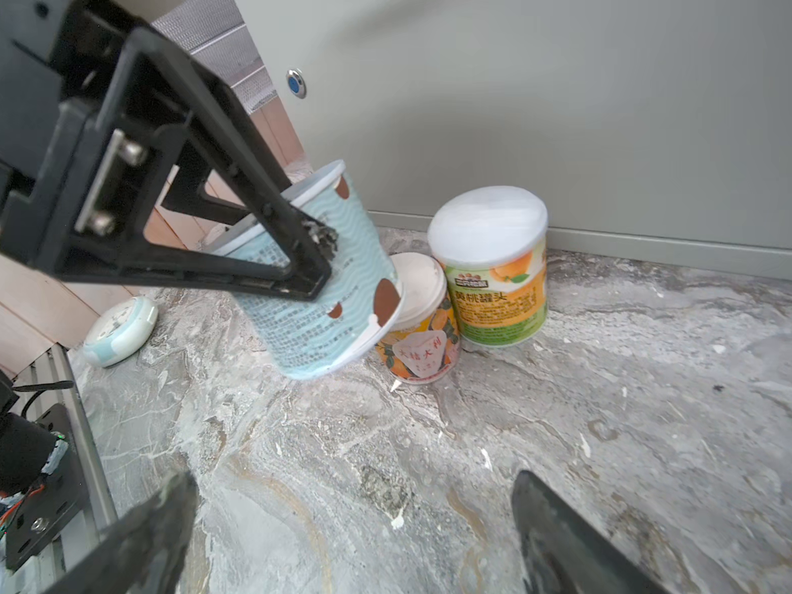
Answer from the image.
the 3d offset from hand to the teal wave-patterned can in hand frame
No need to be exact.
1 cm to the left, 1 cm up, 5 cm forward

how far ahead of the gripper tips is the marble along its axis
No need to be exact.
8 cm

can u tell if the marble is left or right of gripper
Right

